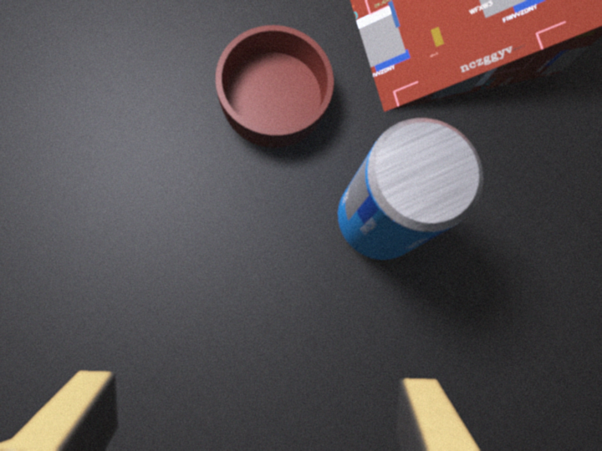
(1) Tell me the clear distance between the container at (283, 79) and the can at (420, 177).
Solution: 1.9 in.
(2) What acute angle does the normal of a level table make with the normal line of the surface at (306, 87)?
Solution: 0°.
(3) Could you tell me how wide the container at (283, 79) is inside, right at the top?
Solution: 3.0 in.
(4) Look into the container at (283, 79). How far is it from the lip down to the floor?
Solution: 1.2 in.
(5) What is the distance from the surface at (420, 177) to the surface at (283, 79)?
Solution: 7.0 in.
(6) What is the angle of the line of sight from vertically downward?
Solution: 12°.
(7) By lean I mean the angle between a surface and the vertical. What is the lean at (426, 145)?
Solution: 90°.
